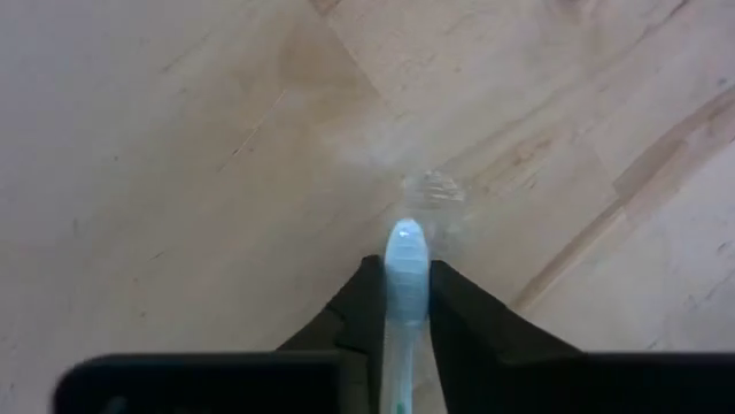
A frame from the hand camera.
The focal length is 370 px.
Prompt: From this vantage point, how far off is the spot at pixel (651, 155)? Measure in centimeters. Return JSON.
Response: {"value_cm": 12.4}

Prompt: What is the depth value of the spot at pixel (439, 175)? Measure in centimeters. Return JSON.
Response: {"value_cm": 10.6}

Prompt: Distance of the spot at pixel (301, 67) from the lens? Measure in centimeters. Return JSON.
Response: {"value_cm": 9.0}

Prompt: Can you tell if the spot at pixel (107, 133) is closer to the camera than the spot at pixel (564, 94)? Return JSON.
Response: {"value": true}

Prompt: Let me know the depth of the spot at pixel (317, 227). Measure in centimeters. Return JSON.
Response: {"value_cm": 10.0}

